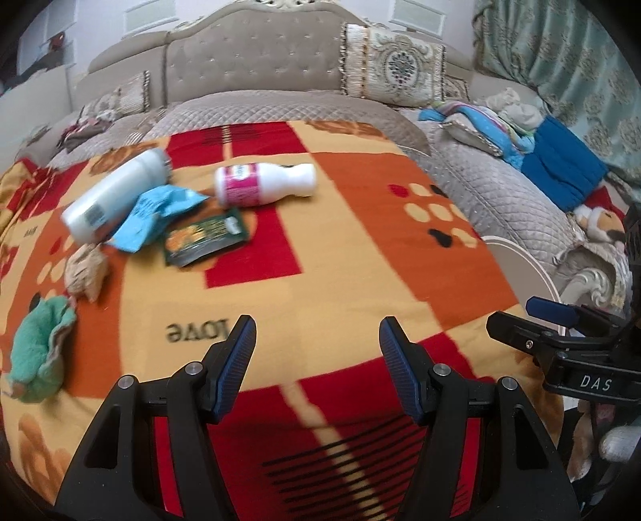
pixel of the larger white bottle:
(x=116, y=196)
the blue wrapper depth from viewpoint:
21.1 cm.
distance from camera to the dark green packet:
21.4 cm.
depth to the spot at (x=478, y=364):
16.7 cm.
distance camera to the pink label:
24.0 cm.
